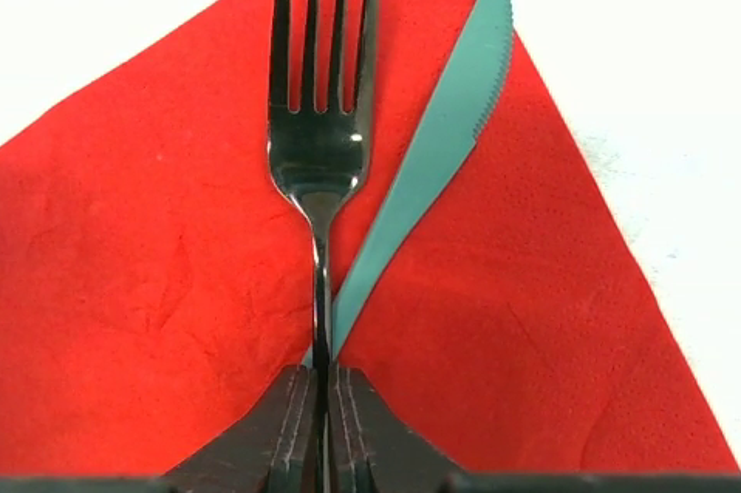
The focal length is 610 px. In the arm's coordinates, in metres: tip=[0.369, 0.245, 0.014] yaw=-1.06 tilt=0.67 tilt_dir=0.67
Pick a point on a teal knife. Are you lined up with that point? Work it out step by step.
Teal knife: at (427, 173)
Spot straight below the gripper: (314, 363)
Gap right in the image ≈ 0.026 m
Gap up in the image ≈ 0.047 m
Image right, in the arm's axes = (cos(yaw), sin(yaw)) = (cos(-1.06), sin(-1.06)) = (0.489, -0.872)
Image up, in the arm's axes = (-sin(yaw), cos(yaw)) = (0.872, 0.489)
Move = gap right × image right + gap up × image up = 0.026 × (0.489, -0.872) + 0.047 × (0.872, 0.489) = (0.054, 0.000) m
Target = tip + move = (0.369, 0.245) + (0.054, 0.000) = (0.423, 0.245) m
Length of the move = √(0.054² + 0.000²) = 0.054 m
Lined up (within 0.02 m)? 0.054 ≥ 0.02, so no
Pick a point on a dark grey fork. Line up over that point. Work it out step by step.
Dark grey fork: at (322, 112)
Spot straight below the gripper: (314, 363)
Gap right in the image ≈ 0.002 m
Gap up in the image ≈ 0.061 m
Image right, in the arm's axes = (cos(yaw), sin(yaw)) = (cos(-1.06), sin(-1.06)) = (0.489, -0.872)
Image up, in the arm's axes = (-sin(yaw), cos(yaw)) = (0.872, 0.489)
Move = gap right × image right + gap up × image up = 0.002 × (0.489, -0.872) + 0.061 × (0.872, 0.489) = (0.054, 0.028) m
Target = tip + move = (0.369, 0.245) + (0.054, 0.028) = (0.423, 0.273) m
Length of the move = √(0.054² + 0.028²) = 0.061 m
Lined up already (within 0.02 m)? 0.061 ≥ 0.02, so no
